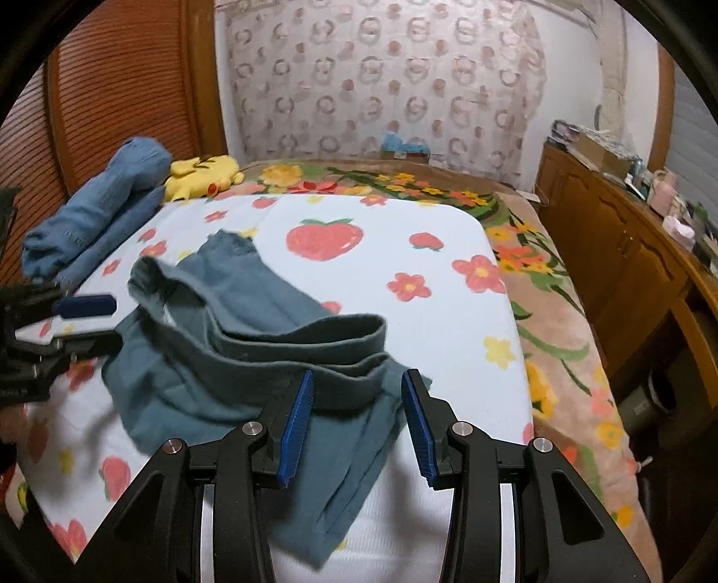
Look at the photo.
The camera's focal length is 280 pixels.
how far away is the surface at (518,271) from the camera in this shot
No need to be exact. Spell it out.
twenty-five inches

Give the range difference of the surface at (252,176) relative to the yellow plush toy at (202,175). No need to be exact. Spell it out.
nine inches

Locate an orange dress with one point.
orange dress not found

